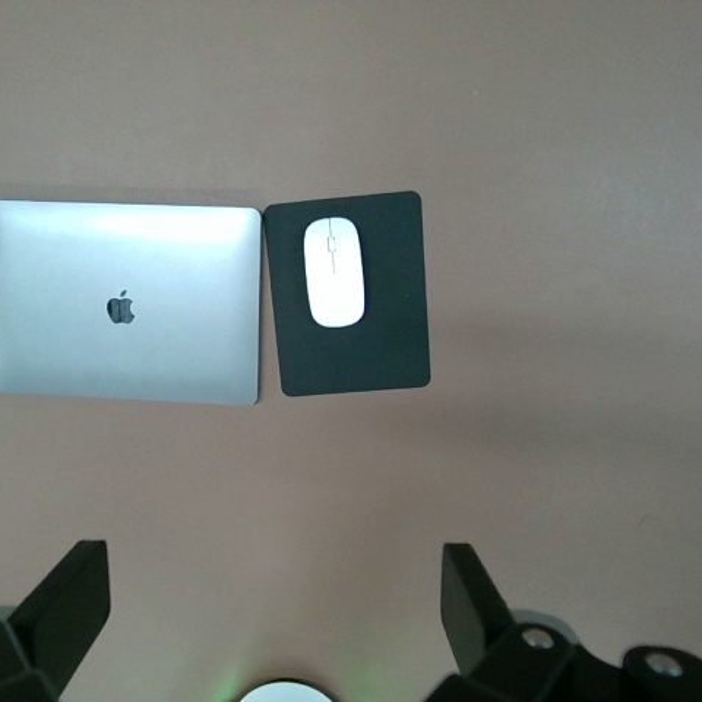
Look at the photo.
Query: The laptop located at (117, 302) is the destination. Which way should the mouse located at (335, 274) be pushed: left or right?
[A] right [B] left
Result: [B] left
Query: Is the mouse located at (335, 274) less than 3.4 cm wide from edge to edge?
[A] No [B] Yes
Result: [A] No
